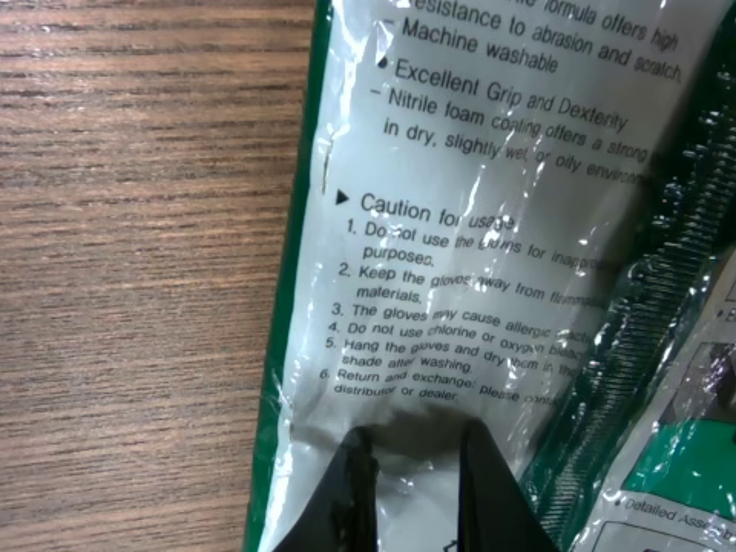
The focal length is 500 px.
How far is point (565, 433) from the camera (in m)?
0.093
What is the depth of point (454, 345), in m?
0.082
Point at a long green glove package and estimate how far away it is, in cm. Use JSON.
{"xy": [601, 258], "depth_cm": 8.1}
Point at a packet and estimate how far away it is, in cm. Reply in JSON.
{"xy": [492, 109], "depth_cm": 6.9}
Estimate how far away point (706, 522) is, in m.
0.105
